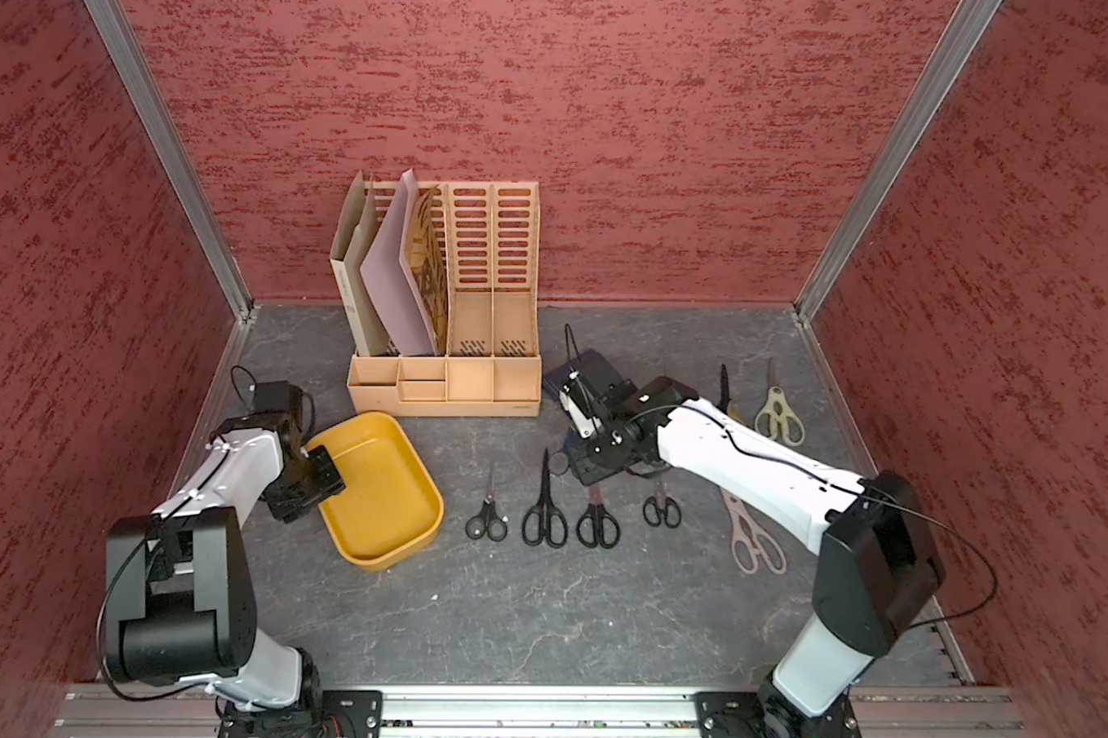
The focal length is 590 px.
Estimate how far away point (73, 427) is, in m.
0.782
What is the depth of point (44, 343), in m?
0.729
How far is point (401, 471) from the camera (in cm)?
98.3
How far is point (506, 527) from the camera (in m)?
0.924
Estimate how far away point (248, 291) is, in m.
1.251
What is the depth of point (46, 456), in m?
0.733
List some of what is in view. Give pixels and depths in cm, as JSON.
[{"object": "small black scissors", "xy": [486, 523], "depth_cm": 92.9}, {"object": "purple folder", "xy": [383, 271], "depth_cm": 95.7}]
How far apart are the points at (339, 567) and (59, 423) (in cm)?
41.8
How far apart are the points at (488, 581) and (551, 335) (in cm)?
50.8
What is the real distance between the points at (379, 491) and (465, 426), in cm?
18.7
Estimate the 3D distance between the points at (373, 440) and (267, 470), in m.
0.387
